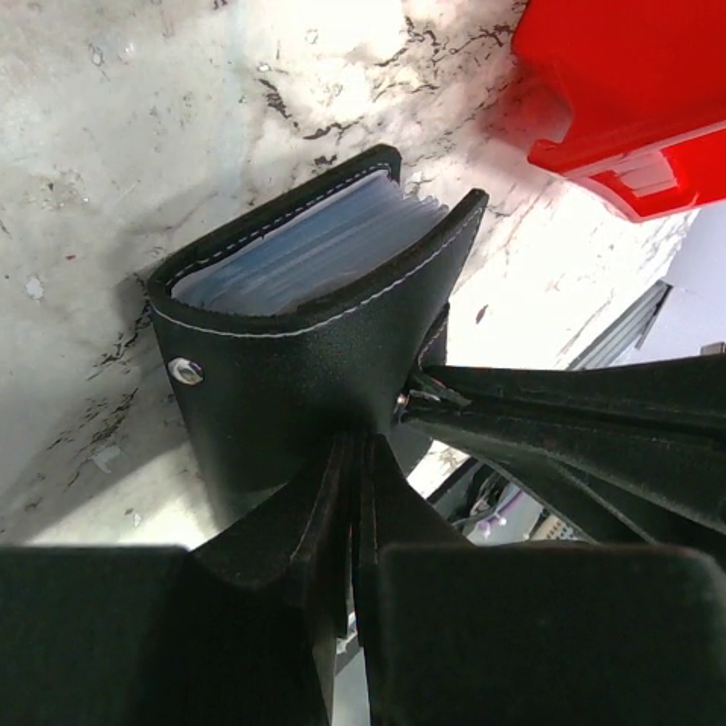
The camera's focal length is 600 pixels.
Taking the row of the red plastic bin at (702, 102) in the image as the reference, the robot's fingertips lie below it.
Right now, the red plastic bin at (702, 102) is 0.112 metres from the gripper tips.
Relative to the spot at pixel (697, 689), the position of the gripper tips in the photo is higher.
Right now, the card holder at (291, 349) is 0.049 metres from the gripper tips.
